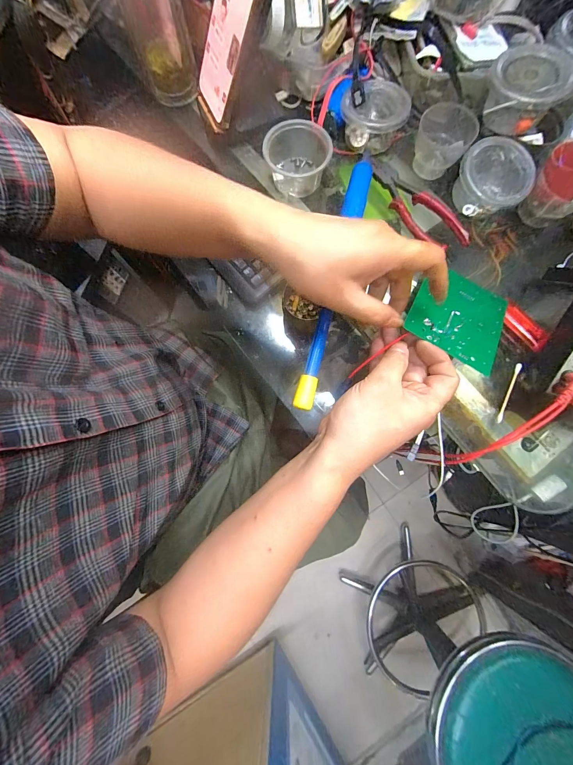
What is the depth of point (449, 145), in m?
0.33
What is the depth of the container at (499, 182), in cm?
33.9
